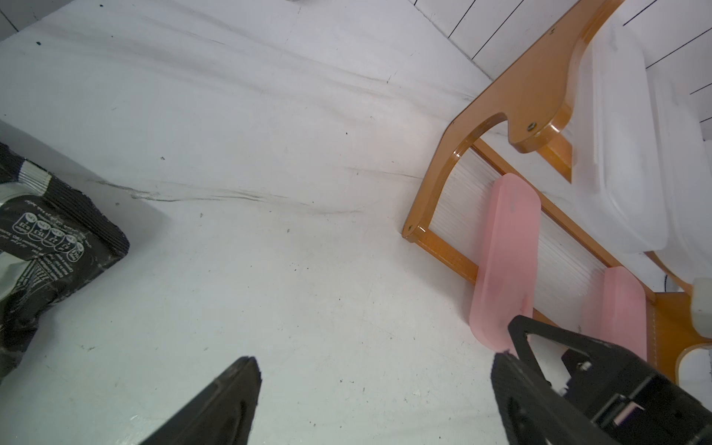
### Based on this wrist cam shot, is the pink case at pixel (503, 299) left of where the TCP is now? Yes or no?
no

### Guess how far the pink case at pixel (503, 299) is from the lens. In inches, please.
11.0 inches

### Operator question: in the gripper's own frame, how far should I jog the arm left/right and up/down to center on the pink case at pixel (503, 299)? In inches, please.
right: 6.0 inches, down: 4.3 inches

